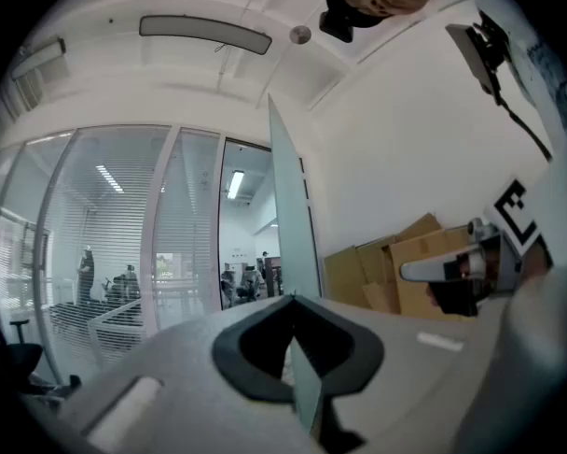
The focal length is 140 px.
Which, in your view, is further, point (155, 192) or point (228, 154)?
point (228, 154)

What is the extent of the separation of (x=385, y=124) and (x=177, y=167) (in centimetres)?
175.7

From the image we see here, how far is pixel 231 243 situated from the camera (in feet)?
3.079

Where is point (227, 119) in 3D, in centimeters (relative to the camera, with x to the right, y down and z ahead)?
(-55.5, -106.1, 112.9)

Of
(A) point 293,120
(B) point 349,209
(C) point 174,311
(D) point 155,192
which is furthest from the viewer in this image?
(A) point 293,120

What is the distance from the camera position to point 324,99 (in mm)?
1595

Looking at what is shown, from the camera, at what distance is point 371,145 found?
1064 millimetres

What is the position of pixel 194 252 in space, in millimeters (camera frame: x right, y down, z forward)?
(-558, 161, 789)

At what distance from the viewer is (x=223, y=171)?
1.030 meters

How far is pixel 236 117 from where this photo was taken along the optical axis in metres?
1.190

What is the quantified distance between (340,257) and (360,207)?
497mm

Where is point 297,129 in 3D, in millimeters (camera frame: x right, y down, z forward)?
(175, -1272, 1611)

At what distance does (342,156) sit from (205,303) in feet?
5.773

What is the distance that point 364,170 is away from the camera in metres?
1.135

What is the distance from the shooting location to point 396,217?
2.901ft

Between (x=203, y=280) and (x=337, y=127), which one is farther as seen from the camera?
(x=337, y=127)

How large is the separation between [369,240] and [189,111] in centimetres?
198.3

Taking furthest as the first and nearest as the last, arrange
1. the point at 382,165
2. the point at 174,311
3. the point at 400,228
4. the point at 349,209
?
the point at 349,209, the point at 382,165, the point at 400,228, the point at 174,311

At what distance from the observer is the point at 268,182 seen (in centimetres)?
122.3

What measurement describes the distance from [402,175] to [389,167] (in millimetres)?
132

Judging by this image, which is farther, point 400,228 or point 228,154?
point 228,154

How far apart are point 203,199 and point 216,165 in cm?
30.6

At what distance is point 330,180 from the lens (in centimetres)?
147.2
